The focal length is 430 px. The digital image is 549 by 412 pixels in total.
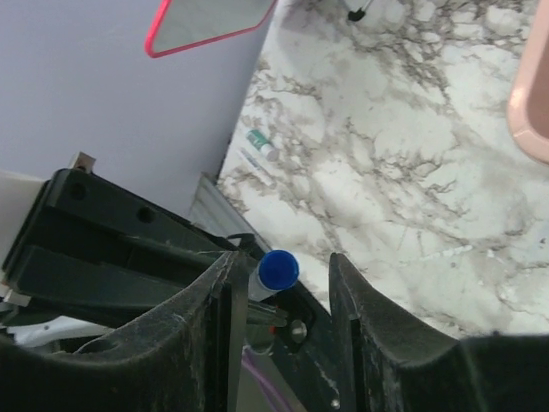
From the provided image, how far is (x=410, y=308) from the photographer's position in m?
0.44

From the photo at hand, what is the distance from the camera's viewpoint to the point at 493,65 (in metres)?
0.39

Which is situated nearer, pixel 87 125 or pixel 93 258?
pixel 93 258

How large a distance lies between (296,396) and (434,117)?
0.39 meters

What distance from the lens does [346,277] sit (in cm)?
11.2

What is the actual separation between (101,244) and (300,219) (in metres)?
0.39

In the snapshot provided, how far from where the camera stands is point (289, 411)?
57.5 cm

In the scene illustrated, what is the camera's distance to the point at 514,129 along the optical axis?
0.23 metres

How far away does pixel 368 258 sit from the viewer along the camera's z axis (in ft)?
1.61

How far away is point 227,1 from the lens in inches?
18.84

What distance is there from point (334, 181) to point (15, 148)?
1.525ft

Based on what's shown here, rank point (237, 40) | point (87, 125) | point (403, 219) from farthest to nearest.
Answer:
point (237, 40)
point (87, 125)
point (403, 219)

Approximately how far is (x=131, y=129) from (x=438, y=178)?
0.50 meters

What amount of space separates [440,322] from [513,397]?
0.42m

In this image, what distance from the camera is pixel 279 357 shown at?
1.968ft

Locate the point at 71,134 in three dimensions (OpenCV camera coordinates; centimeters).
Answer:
(-30.7, -10.9, 67.5)

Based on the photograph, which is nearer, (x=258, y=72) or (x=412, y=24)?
(x=412, y=24)

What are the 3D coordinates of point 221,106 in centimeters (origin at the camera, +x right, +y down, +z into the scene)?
(-9.2, -17.5, 77.1)

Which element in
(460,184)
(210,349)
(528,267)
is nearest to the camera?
(210,349)

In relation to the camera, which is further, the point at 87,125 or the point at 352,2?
the point at 87,125

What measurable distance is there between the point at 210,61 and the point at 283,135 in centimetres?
19.9

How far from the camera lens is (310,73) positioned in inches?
23.42

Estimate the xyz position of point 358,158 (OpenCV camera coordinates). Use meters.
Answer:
(0.101, -0.057, 0.512)
